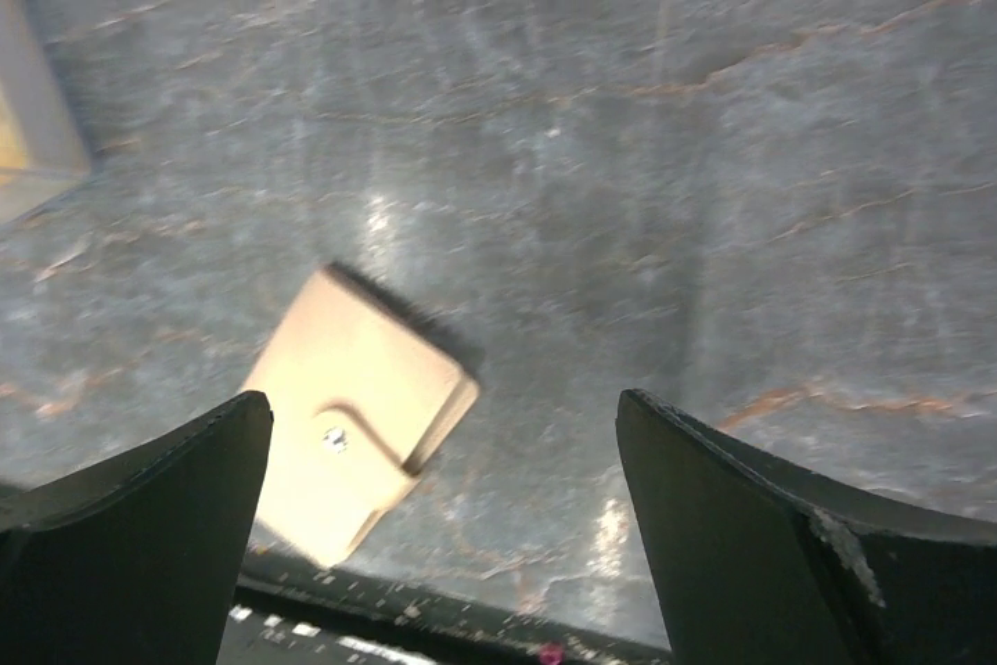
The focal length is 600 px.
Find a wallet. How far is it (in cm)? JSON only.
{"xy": [371, 395], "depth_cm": 23.0}
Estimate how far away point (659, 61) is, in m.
0.204
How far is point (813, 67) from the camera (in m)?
0.194
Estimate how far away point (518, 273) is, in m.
0.227
